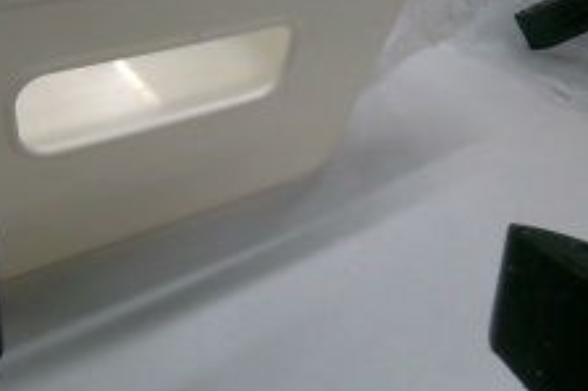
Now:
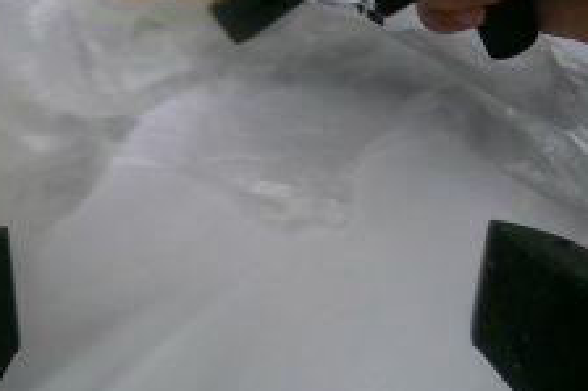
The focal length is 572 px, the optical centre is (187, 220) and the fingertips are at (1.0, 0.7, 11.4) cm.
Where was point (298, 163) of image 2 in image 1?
[582, 72]
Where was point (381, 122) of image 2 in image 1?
out of view
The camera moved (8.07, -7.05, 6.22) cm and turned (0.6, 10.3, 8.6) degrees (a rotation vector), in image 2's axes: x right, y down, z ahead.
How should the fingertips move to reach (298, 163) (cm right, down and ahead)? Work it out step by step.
In image 1: (582, 72)
Lens distortion: small
Without the rotation = (582, 72) rotated by (-0.6, -10.3, -8.6) degrees = (423, 47)
Shift in x = 423 - 298 = 125 px
Pixels from centre = 423 - 187 = 236 px
Depth = (focal length · move right - pixels from centre · move ahead) / shift = (572 · 8.07 - 236 · 6.22) / 125 = (4616.04 - 1467.92) / 125 = 3148.12 / 125 = 25.2 cm
Right of the camera = (x - centre x) · depth / focal length = (298 - 187) · 25.2 / 572 = 4.9 cm
Down from the camera = (y - centre y) · depth / focal length = (163 - 220) · 25.2 / 572 = -2.5 cm
From the fingertips = (right, down, depth) - fingertips = (4.9, -2.5, 25.2) - (1.0, 0.7, 11.4) = (3.9, -3.2, 13.8) cm
If I closed now, would that point be between the fingertips? no
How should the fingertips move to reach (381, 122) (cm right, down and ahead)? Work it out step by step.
In image 1: out of view, so can't triangulate
Estimated depth ≈ 27.9 cm
Right of the camera ≈ 9.6 cm
Down from the camera ≈ -4.9 cm
From the fingertips = (right, down, depth) - fingertips = (9.6, -4.9, 27.9) - (1.0, 0.7, 11.4) = (8.6, -5.6, 16.5) cm
If I closed now, would that point be between the fingertips? no
